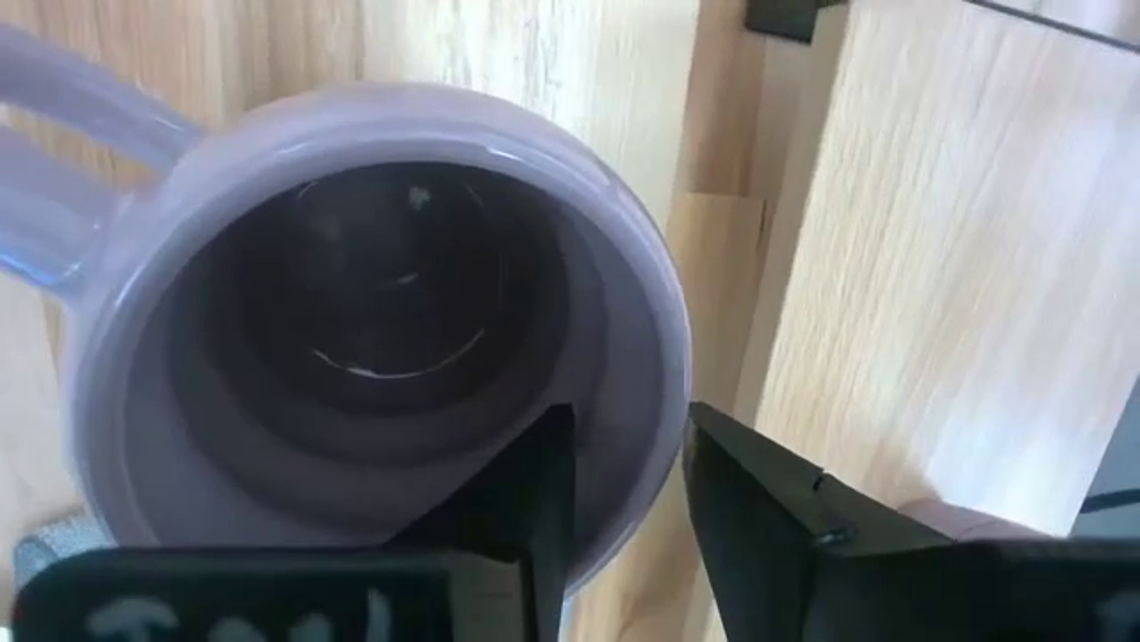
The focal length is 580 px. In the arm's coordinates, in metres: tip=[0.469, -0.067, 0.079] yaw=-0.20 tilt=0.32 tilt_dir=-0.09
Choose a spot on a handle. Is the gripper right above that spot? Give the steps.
Handle: pixel (57, 204)
Going straight down, the gripper lands at: (629, 423)
Offset right in the image: about -0.074 m
Offset up in the image: about 0.045 m
Image right, in the arm's axes = (cos(yaw), sin(yaw)) = (cos(-0.20), sin(-0.20)) = (0.980, -0.199)
Image up, in the arm's axes = (-sin(yaw), cos(yaw)) = (0.199, 0.980)
Move = offset right * image right + offset up * image up = -0.074 * (0.980, -0.199) + 0.045 * (0.199, 0.980) = (-0.064, 0.059) m
Target = tip + move = (0.469, -0.067) + (-0.064, 0.059) = (0.405, -0.008) m
Length of the move = sqrt((-0.064)^2 + 0.059^2) = 0.087 m
Lined up (within 0.02 m)? 0.087 >= 0.02, so no
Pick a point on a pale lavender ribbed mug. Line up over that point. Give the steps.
Pale lavender ribbed mug: pixel (378, 277)
Going straight down, the gripper lands at: (629, 423)
Offset right in the image: about -0.042 m
Offset up in the image: about 0.018 m
Image right, in the arm's axes = (cos(yaw), sin(yaw)) = (cos(-0.20), sin(-0.20)) = (0.980, -0.199)
Image up, in the arm's axes = (-sin(yaw), cos(yaw)) = (0.199, 0.980)
Move = offset right * image right + offset up * image up = -0.042 * (0.980, -0.199) + 0.018 * (0.199, 0.980) = (-0.038, 0.026) m
Target = tip + move = (0.469, -0.067) + (-0.038, 0.026) = (0.431, -0.041) m
Length of the move = sqrt((-0.038)^2 + 0.026^2) = 0.046 m
Lined up to begin with (within 0.02 m)? 0.046 >= 0.02, so no
